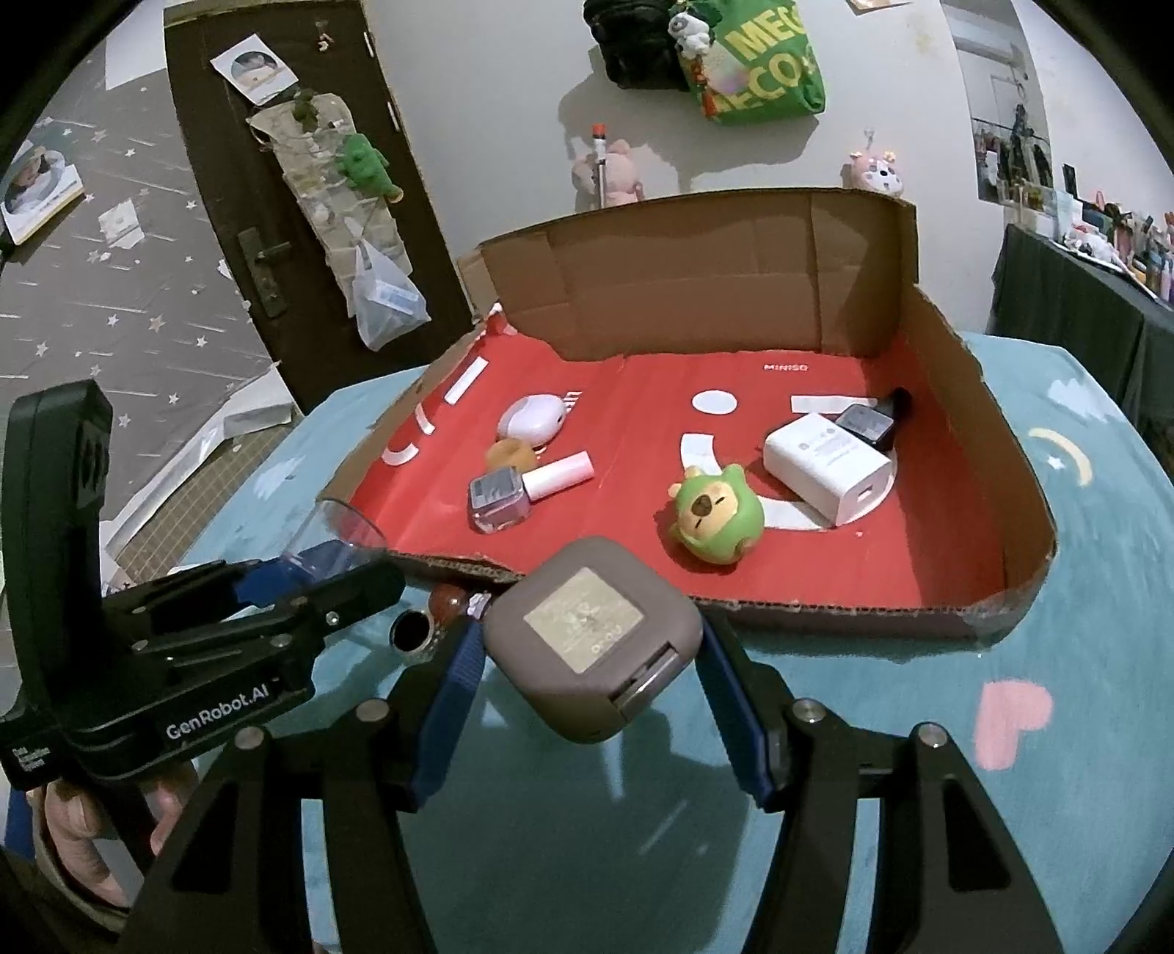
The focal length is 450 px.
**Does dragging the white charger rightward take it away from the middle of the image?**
yes

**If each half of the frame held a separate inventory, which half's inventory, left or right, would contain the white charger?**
right

